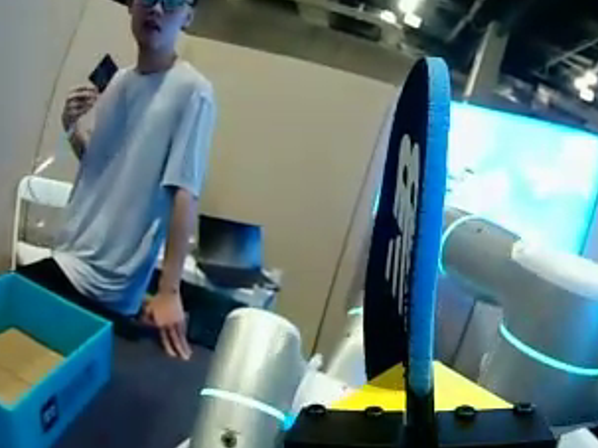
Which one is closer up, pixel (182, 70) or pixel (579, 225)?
pixel (182, 70)

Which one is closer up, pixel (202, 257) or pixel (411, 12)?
pixel (202, 257)

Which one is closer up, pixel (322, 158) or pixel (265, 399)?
pixel (265, 399)

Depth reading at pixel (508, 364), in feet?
about 1.1 feet

